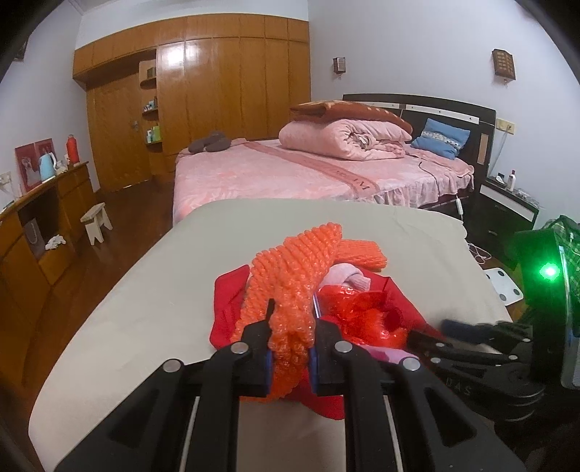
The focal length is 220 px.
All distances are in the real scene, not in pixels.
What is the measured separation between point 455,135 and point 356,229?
66.38 inches

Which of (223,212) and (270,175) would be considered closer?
(223,212)

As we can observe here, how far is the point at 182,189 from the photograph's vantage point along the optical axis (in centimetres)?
77.1

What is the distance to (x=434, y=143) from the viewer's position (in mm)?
1320

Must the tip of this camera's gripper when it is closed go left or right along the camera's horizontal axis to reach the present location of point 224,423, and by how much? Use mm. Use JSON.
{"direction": "left", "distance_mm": 17}

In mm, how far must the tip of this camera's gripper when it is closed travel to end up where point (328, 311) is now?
61

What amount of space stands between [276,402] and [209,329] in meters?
0.101

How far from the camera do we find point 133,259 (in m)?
1.248

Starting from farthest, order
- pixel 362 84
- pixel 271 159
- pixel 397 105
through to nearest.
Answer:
pixel 362 84, pixel 397 105, pixel 271 159

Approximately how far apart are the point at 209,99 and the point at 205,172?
2291 millimetres

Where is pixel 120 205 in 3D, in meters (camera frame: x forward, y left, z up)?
(2.131, 2.109, 0.518)

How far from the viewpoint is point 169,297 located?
0.237 meters

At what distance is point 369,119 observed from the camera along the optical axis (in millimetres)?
1039

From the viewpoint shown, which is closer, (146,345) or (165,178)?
(146,345)

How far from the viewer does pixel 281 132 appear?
4.660 feet

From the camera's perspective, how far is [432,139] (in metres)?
1.345

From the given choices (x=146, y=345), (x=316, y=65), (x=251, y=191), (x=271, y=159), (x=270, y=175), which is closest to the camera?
(x=146, y=345)

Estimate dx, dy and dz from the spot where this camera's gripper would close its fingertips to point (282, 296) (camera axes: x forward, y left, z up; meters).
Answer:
(-0.033, 0.003, 0.013)

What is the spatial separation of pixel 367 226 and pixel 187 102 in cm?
307.9

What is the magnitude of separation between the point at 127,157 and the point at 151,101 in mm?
980

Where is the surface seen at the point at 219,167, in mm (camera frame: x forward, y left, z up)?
(1012, 347, 394)

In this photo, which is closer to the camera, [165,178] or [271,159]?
[271,159]

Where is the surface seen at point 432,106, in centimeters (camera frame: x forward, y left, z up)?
(138.4, -127.4, 126.4)

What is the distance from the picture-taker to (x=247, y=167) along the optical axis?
0.980 m

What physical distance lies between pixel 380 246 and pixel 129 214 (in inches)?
95.23

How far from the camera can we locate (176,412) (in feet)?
0.157

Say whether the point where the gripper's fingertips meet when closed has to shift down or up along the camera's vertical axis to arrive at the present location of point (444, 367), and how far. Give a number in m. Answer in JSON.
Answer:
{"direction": "down", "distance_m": 0.037}
